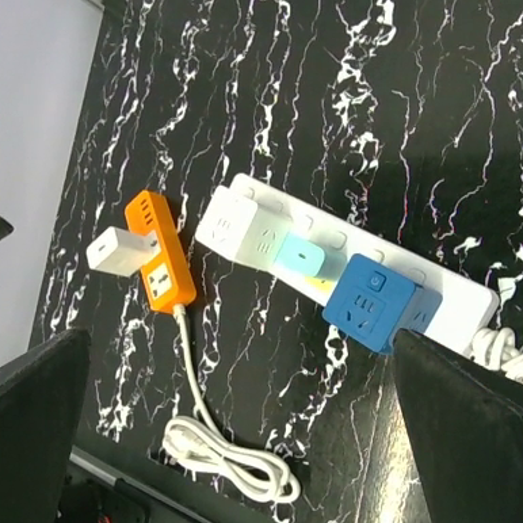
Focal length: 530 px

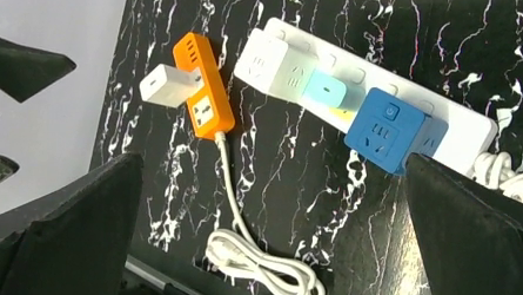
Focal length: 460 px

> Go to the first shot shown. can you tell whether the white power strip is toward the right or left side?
right
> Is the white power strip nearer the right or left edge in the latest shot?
right
